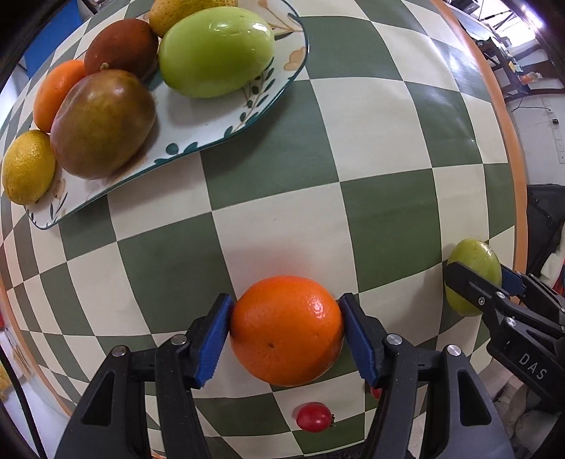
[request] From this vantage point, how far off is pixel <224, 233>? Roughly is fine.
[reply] The camera is separated from pixel <224, 233> by 0.14 m.
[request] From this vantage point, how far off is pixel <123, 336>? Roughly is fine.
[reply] The camera is separated from pixel <123, 336> by 0.15 m.
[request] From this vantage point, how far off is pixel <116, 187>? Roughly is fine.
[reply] The camera is separated from pixel <116, 187> by 0.12 m.
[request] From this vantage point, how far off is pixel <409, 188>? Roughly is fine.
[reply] The camera is separated from pixel <409, 188> by 0.14 m.
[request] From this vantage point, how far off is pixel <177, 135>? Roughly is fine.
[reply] The camera is separated from pixel <177, 135> by 0.12 m.
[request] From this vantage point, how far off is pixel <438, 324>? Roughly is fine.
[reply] The camera is separated from pixel <438, 324> by 0.16 m.
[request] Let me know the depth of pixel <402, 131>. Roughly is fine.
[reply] From where the picture was taken, pixel <402, 131> is about 0.14 m away.
